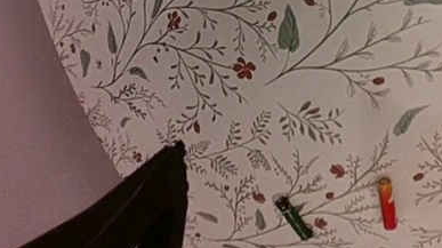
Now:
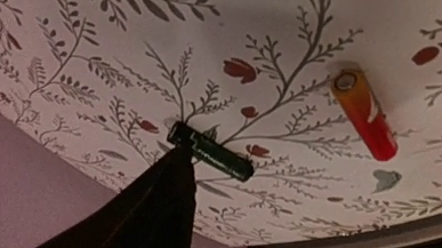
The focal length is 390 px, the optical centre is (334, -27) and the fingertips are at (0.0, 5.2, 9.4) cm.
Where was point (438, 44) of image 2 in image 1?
[424, 172]
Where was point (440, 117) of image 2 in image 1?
[419, 213]
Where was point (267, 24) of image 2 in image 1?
[360, 151]
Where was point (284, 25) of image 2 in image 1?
[366, 152]
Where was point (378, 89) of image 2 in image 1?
[395, 191]
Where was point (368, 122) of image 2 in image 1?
[388, 203]
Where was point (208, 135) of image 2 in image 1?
[296, 208]
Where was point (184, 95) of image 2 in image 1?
[299, 180]
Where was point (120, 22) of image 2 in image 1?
[288, 136]
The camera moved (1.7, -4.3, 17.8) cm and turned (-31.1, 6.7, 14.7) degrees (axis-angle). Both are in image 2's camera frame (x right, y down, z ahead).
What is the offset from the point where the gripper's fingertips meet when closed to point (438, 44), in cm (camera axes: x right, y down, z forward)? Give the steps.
Same point in image 1: (424, 172)
Lens distortion: too large to triangulate
Depth by eye ≈ 10.5 cm
Right of the camera = (x − centre x) × depth / focal length = (438 − 334) × 10.5 / 390 = 2.8 cm
Down from the camera = (y − centre y) × depth / focal length = (44 − (-27)) × 10.5 / 390 = 1.9 cm
Offset = (right, down, depth) − fingertips = (2.8, 1.9, 10.5) − (0.0, 5.2, 9.4) = (2.8, -3.3, 1.1) cm
Between the fingers? no
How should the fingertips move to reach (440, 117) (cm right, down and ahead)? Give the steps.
Same point in image 1: (419, 213)
Lens distortion: too large to triangulate
Depth by eye ≈ 12.6 cm
Right of the camera ≈ 3.7 cm
Down from the camera ≈ 5.0 cm
Offset = (right, down, depth) − fingertips = (3.7, 5.0, 12.6) − (0.0, 5.2, 9.4) = (3.7, -0.2, 3.2) cm
Between the fingers? no
